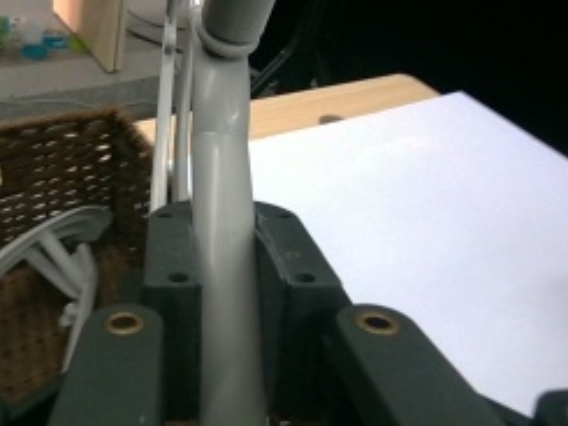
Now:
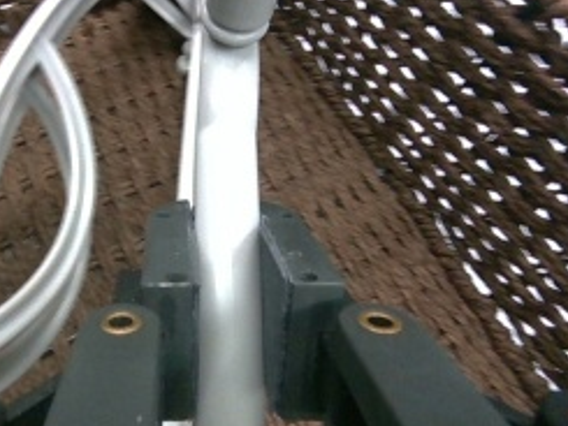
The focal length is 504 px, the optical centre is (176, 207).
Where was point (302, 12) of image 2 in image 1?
hidden
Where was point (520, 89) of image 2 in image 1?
hidden
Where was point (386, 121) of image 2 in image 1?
hidden
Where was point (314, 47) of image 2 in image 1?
hidden
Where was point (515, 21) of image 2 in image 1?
hidden
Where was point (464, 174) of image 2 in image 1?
hidden
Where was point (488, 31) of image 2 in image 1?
hidden
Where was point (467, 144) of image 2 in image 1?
hidden
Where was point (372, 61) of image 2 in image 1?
hidden
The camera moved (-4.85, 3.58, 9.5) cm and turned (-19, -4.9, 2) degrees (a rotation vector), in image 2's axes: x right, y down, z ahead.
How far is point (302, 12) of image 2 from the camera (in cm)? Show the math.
In image 1: hidden, so can't triangulate
Depth ≈ 27.1 cm
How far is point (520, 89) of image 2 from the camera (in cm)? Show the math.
In image 1: hidden, so can't triangulate
Depth ≈ 17.4 cm
